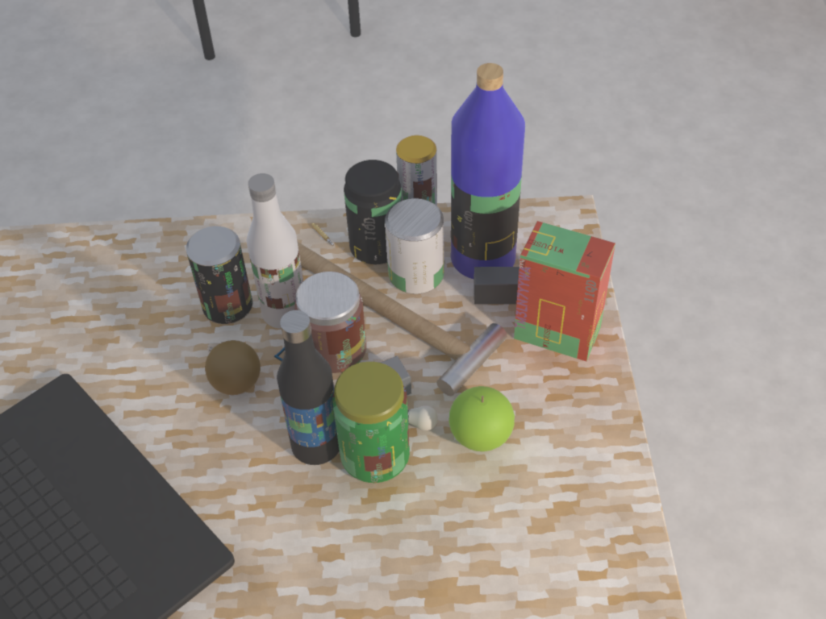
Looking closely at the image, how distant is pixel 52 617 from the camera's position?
44.73 inches

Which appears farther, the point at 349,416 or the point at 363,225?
the point at 363,225

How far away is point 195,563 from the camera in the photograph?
117.2 centimetres

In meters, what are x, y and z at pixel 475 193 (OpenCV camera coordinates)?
(0.076, -0.141, 1.314)

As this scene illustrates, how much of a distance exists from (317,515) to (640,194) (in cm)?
143.2

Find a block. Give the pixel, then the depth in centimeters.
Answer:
(495, 285), 137.8 centimeters

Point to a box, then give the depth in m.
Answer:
(562, 289), 1.263 m

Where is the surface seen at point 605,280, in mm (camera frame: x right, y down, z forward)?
(227, -34, 1274)

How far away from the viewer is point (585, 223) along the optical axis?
149.6 centimetres

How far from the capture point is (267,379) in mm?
1341

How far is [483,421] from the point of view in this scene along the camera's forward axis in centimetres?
121.7

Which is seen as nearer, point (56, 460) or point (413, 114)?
point (56, 460)

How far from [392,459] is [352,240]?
13.67 inches

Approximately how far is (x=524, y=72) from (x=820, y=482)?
125.9 cm

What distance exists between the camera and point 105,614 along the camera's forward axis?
113.8 centimetres

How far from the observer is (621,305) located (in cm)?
221.6

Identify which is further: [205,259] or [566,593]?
[205,259]

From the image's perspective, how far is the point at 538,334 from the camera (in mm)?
1345

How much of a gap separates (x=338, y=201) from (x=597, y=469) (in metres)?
1.31
